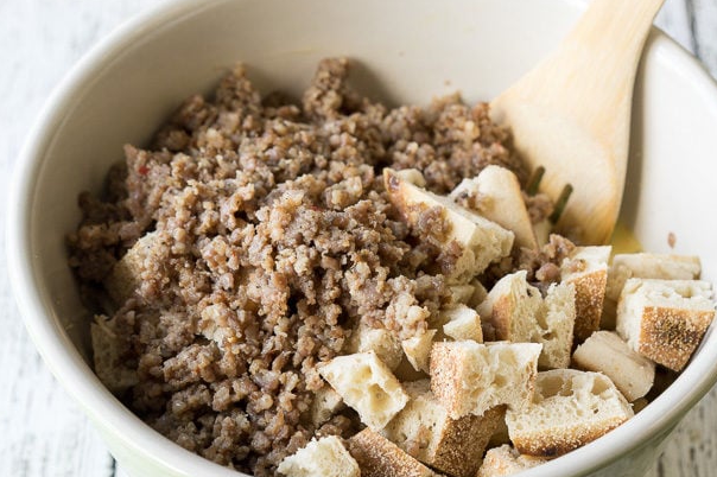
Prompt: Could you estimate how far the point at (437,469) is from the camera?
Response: 524 millimetres

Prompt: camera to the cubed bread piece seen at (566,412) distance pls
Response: 522 millimetres

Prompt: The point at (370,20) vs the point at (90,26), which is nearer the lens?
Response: the point at (370,20)

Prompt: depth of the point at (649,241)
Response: 607 millimetres

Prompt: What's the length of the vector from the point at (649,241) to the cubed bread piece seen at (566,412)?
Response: 104 millimetres

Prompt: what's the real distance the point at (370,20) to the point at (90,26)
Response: 158 millimetres

